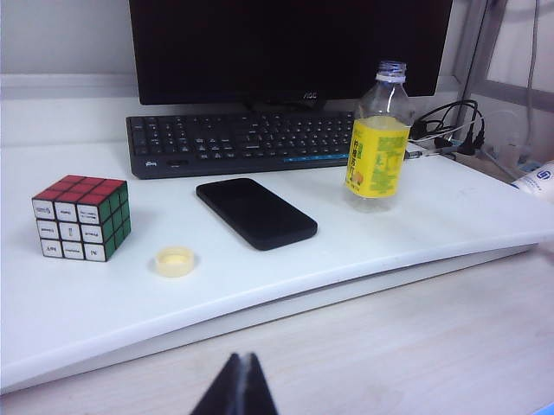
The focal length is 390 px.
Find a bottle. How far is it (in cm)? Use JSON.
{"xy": [383, 116], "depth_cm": 43.2}
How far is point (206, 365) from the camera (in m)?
0.331
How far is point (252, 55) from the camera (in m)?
0.601
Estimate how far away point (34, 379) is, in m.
0.275
